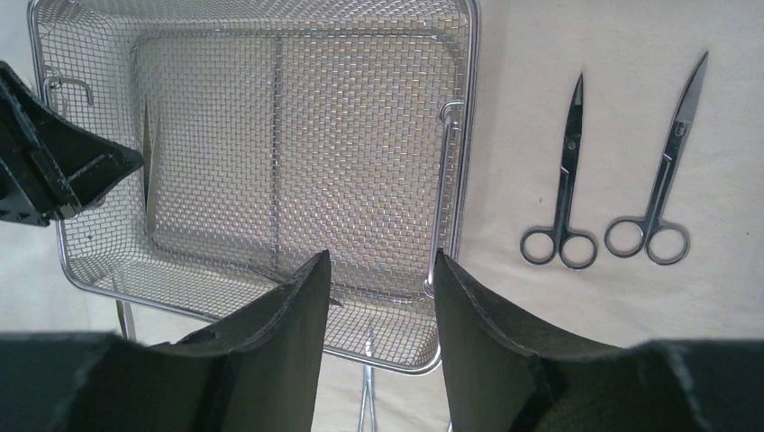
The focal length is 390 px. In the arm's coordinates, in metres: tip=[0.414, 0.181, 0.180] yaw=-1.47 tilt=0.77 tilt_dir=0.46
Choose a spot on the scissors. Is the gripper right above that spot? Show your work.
Scissors: pixel (650, 224)
Where the gripper would land: (441, 209)
Error right in the picture: about 0.138 m
Error up in the picture: about -0.009 m
Picture right, in the arm's axes = (cos(yaw), sin(yaw)) = (cos(-1.47), sin(-1.47)) = (0.101, -0.995)
Picture up, in the arm's axes = (-sin(yaw), cos(yaw)) = (0.995, 0.101)
Move = error right * picture right + error up * picture up = 0.138 * (0.101, -0.995) + (-0.009) * (0.995, 0.101) = (0.005, -0.138) m
New position = tip + move = (0.414, 0.181) + (0.005, -0.138) = (0.419, 0.043) m
Length of the move = sqrt(0.005^2 + (-0.138)^2) = 0.138 m
Lined up (within 0.02 m)? 0.138 >= 0.02, so no
